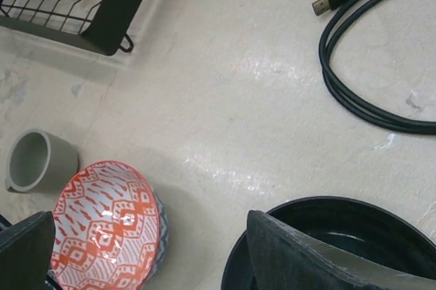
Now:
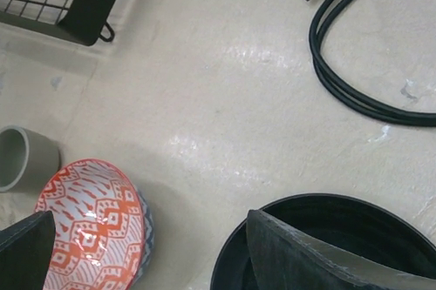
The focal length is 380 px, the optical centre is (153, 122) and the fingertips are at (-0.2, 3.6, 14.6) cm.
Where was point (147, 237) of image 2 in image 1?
[162, 235]
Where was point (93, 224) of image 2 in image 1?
[110, 224]
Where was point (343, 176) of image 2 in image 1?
[350, 181]
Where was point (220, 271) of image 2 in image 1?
[230, 270]
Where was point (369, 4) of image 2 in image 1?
[376, 20]
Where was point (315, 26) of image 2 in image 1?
[324, 39]
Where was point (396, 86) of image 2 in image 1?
[401, 97]
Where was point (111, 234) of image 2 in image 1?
[126, 234]
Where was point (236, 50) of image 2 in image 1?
[249, 61]
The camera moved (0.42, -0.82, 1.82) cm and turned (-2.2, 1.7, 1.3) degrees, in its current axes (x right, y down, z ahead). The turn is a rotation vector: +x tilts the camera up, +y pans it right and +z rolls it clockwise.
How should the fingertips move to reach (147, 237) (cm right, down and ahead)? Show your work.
Same point in image 1: (162, 235)
Lens distortion: small
Corrected for the turn = (162, 235) rotated by (2.2, -1.7, -1.3) degrees = (153, 219)
Shift in y = 219 - 237 = -18 px
Pixels from centre = 219 - 122 = 97 px
Depth = (focal length × move down - pixels from centre × move ahead) / shift = (380 × (-0.82) - 97 × 1.82) / (-18) = (-311.6 - 176.54) / (-18) = -488.14 / (-18) = 27.1 cm
Right of the camera = (x - centre x) × depth / focal length = (147 - 153) × 27.1 / 380 = -0.4 cm
Down from the camera = (y - centre y) × depth / focal length = (237 - 122) × 27.1 / 380 = 8.2 cm
Offset = (right, down, depth) - fingertips = (-0.4, 8.2, 27.1) - (-0.2, 3.6, 14.6) = (-0.2, 4.6, 12.5) cm
Between the fingers? no
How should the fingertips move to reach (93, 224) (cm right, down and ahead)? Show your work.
Same point in image 1: (110, 224)
Lens distortion: small
Corrected for the turn = (110, 224) rotated by (2.2, -1.7, -1.3) degrees = (101, 210)
Shift in y = 210 - 224 = -14 px
Pixels from centre = 210 - 122 = 88 px
Depth = (focal length × move down - pixels from centre × move ahead) / shift = (380 × (-0.82) - 88 × 1.82) / (-14) = (-311.6 - 160.16) / (-14) = -471.76 / (-14) = 33.7 cm
Right of the camera = (x - centre x) × depth / focal length = (93 - 153) × 33.7 / 380 = -5.3 cm
Down from the camera = (y - centre y) × depth / focal length = (224 - 122) × 33.7 / 380 = 9.0 cm
Offset = (right, down, depth) - fingertips = (-5.3, 9.0, 33.7) - (-0.2, 3.6, 14.6) = (-5.1, 5.4, 19.1) cm
Between the fingers? no
